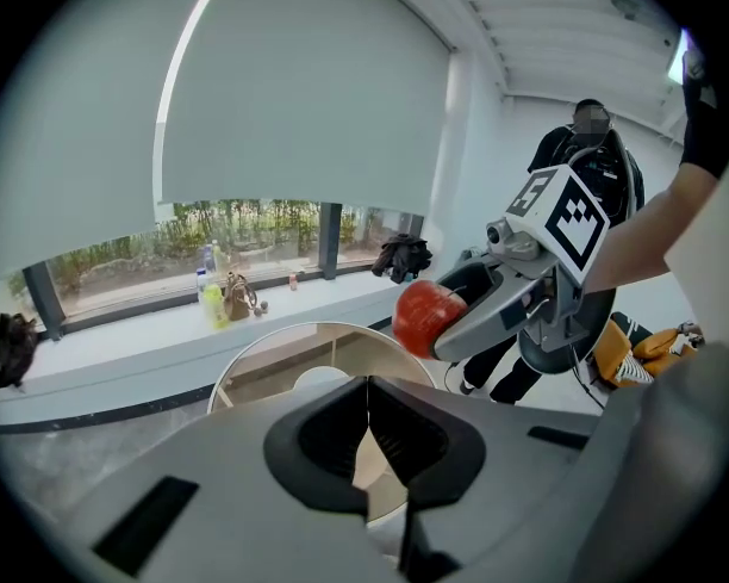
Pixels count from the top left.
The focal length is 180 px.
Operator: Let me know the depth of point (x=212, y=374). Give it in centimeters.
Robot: 70.4
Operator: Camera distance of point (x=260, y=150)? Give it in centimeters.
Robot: 63.6
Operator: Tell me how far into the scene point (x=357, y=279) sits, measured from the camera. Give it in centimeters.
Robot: 135.9
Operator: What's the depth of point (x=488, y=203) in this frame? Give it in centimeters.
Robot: 194.8
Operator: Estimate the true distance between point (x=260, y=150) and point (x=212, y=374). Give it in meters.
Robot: 1.102
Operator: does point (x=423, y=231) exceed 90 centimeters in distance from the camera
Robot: yes
